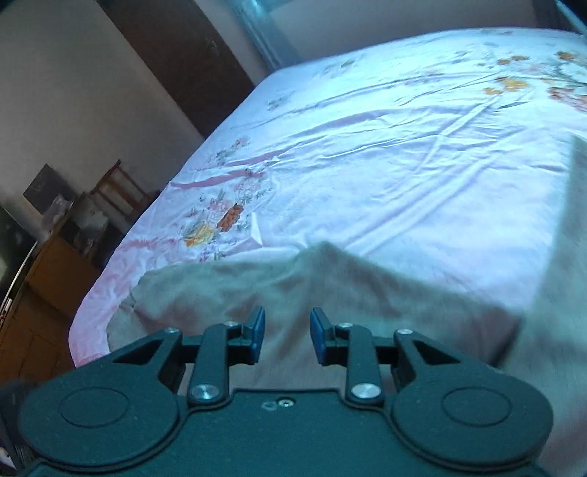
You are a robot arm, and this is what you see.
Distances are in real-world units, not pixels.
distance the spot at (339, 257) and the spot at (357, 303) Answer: About 2.0 inches.
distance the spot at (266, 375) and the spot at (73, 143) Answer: About 84.7 inches.
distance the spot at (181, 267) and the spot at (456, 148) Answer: About 16.2 inches.
